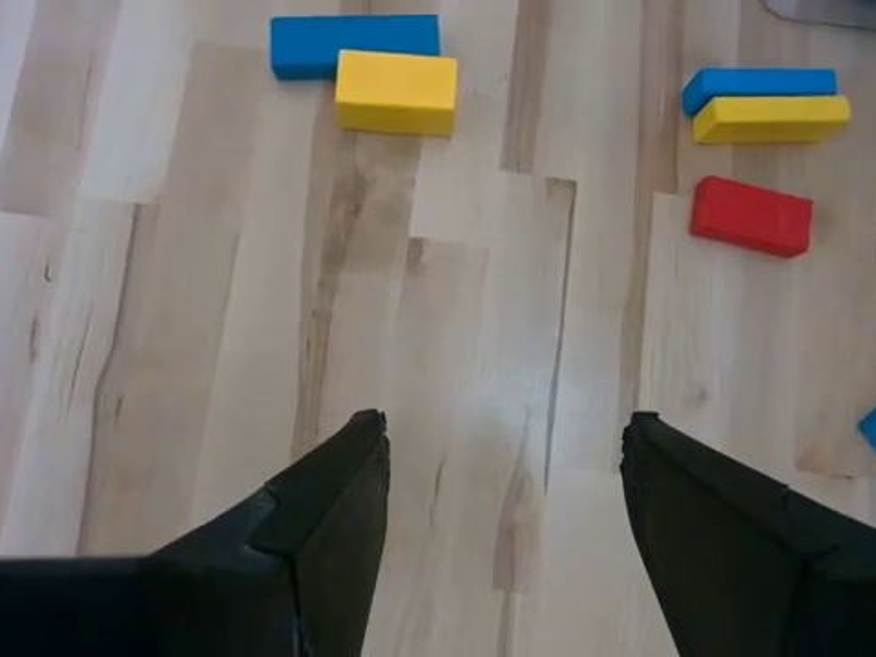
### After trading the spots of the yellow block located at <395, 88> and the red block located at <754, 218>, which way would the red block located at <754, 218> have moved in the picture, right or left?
left

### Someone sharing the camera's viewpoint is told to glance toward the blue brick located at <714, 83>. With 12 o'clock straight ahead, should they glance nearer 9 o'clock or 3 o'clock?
3 o'clock

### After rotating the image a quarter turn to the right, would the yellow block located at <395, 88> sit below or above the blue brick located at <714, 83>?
above

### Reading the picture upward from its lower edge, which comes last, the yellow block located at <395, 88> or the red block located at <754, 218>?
the yellow block

